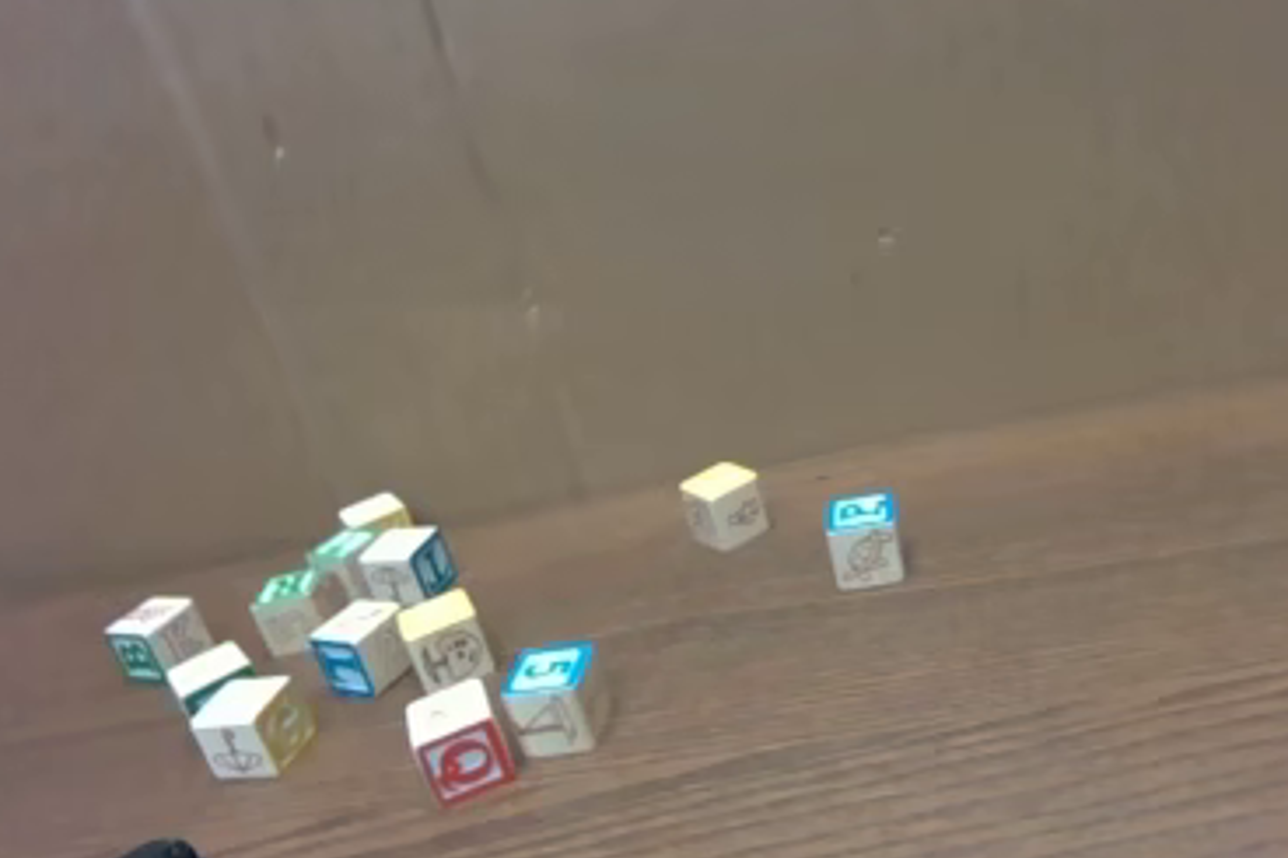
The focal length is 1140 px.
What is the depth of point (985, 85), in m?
0.54
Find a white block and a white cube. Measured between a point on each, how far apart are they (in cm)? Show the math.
White block: at (866, 513), depth ~ 48.3 cm
White cube: at (250, 723), depth ~ 45.0 cm
Gap across the image ~ 26.0 cm
Depth gap = 48.3 - 45.0 = 3.3 cm
Total distance = sqrt(gap across the image**2 + depth gap**2) = sqrt(26.0**2 + 3.3**2) = 26.2 cm
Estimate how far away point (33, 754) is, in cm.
51.8
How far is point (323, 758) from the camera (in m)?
0.47
